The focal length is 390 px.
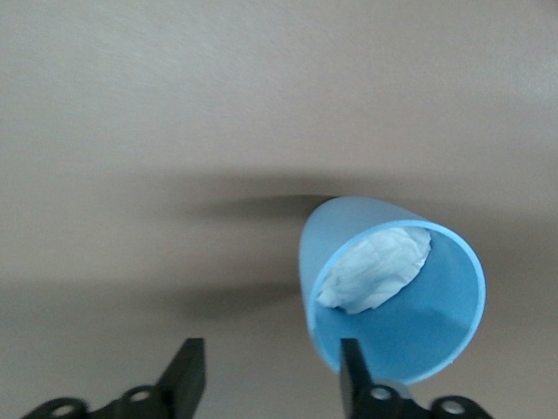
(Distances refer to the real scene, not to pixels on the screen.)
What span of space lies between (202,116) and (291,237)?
9.6 cm

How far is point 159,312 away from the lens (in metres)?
0.270

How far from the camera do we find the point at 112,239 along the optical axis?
25.5 cm

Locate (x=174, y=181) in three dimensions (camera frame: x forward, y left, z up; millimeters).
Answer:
(249, 66, 17)

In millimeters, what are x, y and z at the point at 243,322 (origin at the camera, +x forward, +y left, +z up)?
(276, 25, -80)

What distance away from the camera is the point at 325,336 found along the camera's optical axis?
0.661ft

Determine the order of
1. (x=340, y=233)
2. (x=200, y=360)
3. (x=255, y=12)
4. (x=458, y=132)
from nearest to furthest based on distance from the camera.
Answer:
(x=200, y=360), (x=340, y=233), (x=255, y=12), (x=458, y=132)

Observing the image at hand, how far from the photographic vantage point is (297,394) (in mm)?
295

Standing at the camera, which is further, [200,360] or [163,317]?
[163,317]

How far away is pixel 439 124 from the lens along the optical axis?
253mm

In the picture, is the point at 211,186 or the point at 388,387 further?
the point at 211,186

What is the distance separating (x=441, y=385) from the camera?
0.995 ft

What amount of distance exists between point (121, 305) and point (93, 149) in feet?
0.343

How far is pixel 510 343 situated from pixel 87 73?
0.357 meters

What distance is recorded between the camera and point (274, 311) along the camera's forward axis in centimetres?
27.6

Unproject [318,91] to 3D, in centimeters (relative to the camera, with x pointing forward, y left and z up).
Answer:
(24.3, -2.5, 7.4)

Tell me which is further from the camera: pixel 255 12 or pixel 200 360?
pixel 255 12

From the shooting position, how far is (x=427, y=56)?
24.3 centimetres

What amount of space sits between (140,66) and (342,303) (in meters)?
0.189

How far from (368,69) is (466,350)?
22.6 centimetres

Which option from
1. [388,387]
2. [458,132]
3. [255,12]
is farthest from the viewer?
[458,132]

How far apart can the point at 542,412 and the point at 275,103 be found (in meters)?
0.338

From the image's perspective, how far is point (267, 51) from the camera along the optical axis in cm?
23.5
